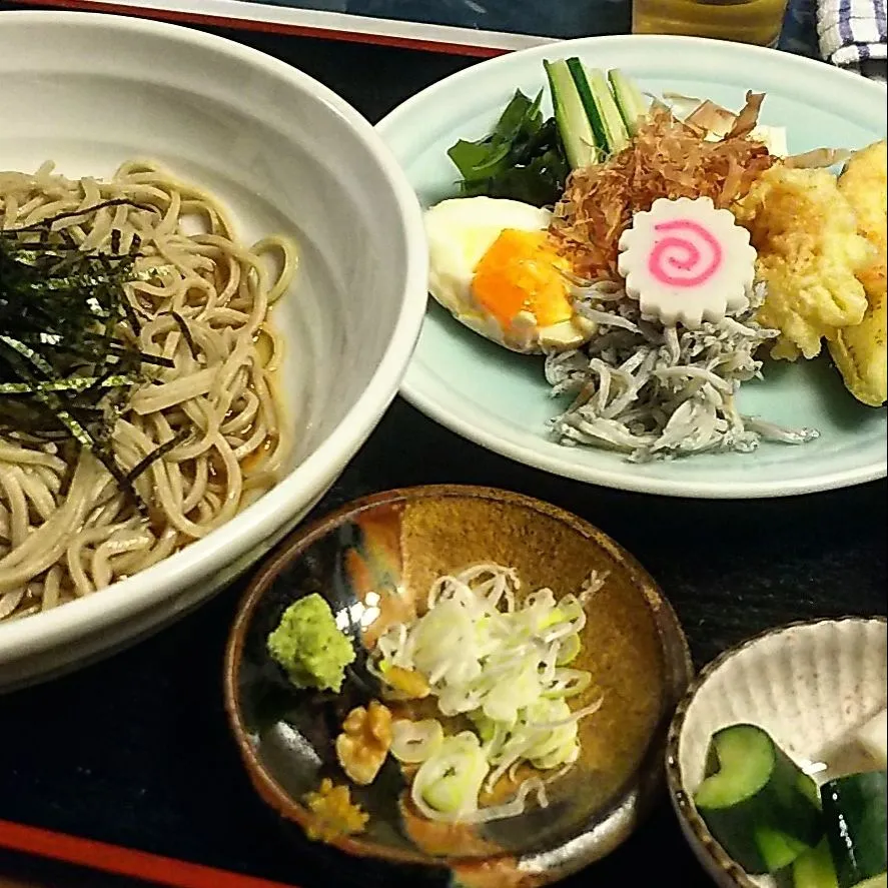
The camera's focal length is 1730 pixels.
**For real, which is bigger: the boiled egg half or the whitebait pile at pixel [660, 381]? Use a full sentence.**
When sizing up the boiled egg half and the whitebait pile at pixel [660, 381], the larger one is the whitebait pile.

**Estimate the distance between the camera and the whitebait pile at pixel [660, 381]. No need to be exact. Use a full sentence.**
The whitebait pile at pixel [660, 381] sits 494 millimeters from the camera.

**I need the width of the boiled egg half. No need to be exact. Tell me briefly.**
For the boiled egg half, the width is 40 millimeters.

**Where along the depth axis is the tempura piece at pixel [806, 257], counting from the camera? No need to be exact. Use a full sentence.**
The tempura piece at pixel [806, 257] lies at roughly 424 millimeters from the camera.

**What gripper opening do I need for the egg yolk? No need to be exact. Use a full sentence.**
Side to side, the width of the egg yolk is about 31 millimeters.

